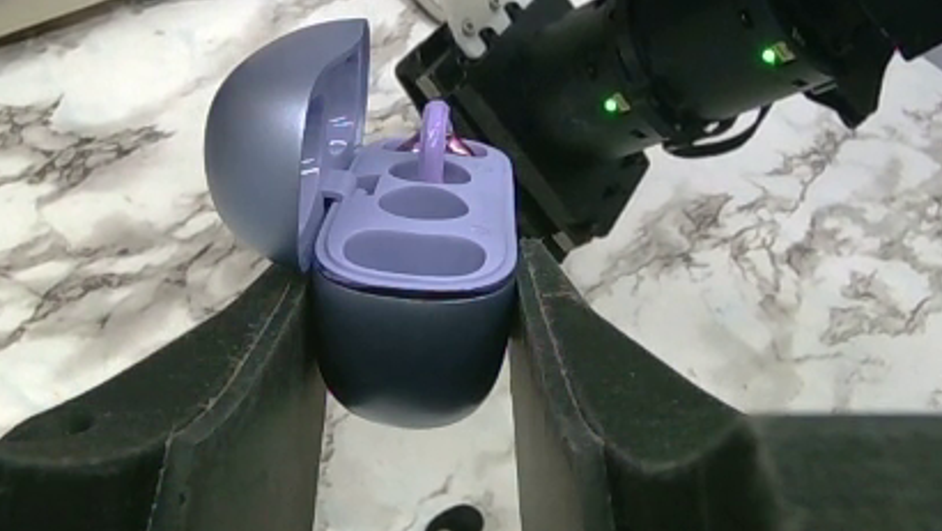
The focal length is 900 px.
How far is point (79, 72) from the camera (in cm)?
45.9
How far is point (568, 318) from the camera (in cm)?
10.6
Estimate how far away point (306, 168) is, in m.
0.117
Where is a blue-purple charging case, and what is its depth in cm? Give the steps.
Location: (410, 258)
Edges: (271, 42), (490, 387)
Apparent size = √((490 − 271)² + (387 − 42)²) = 409 px
Physical size ≈ 5.5 cm
Depth = focal length × physical size ÷ apparent size = 900 × 5.5 ÷ 409 = 12.1 cm
